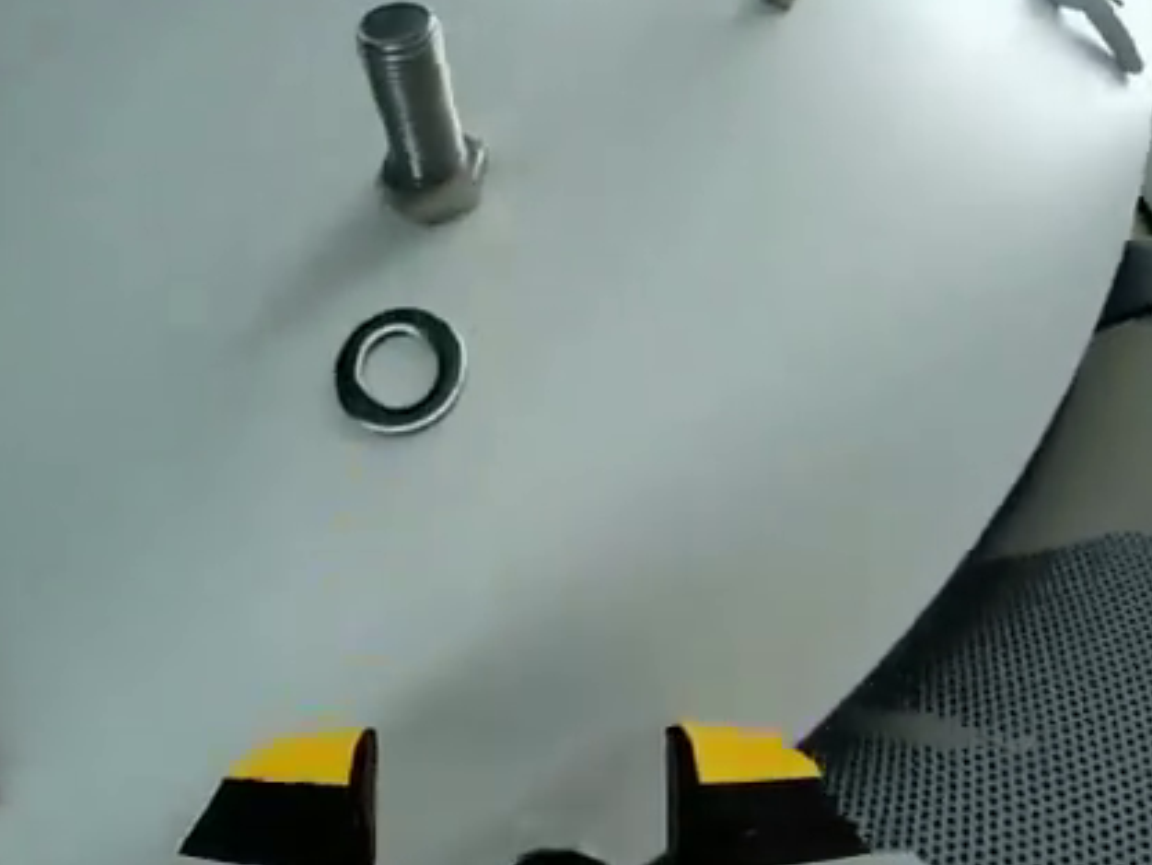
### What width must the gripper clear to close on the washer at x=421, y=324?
The estimated width of the washer at x=421, y=324 is 3.6 cm.

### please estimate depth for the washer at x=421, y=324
Relative to the camera, the washer at x=421, y=324 sits at a depth of 15.5 cm.

